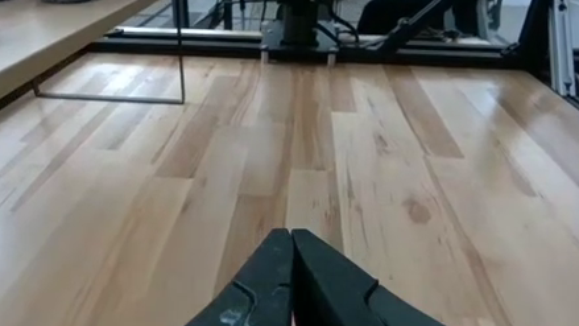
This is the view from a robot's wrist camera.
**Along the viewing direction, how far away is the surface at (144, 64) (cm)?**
roughly 69.6cm

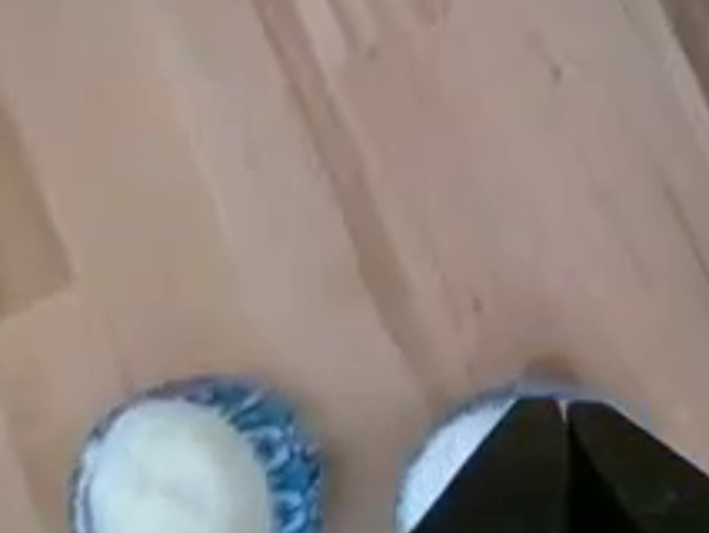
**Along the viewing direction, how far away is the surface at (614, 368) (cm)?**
roughly 26.3cm

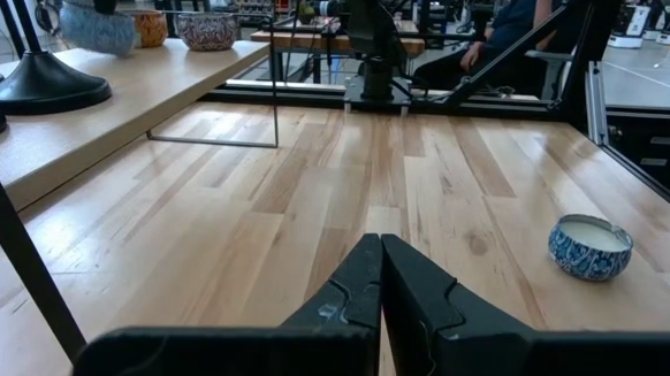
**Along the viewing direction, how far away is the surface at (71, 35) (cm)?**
roughly 36.1cm

